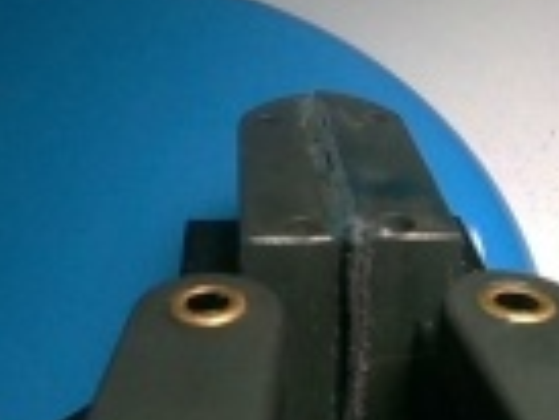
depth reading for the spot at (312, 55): 5.7 inches.
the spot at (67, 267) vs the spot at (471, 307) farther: The spot at (67, 267).
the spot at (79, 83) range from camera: 5.3 inches.
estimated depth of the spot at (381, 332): 3.3 inches.
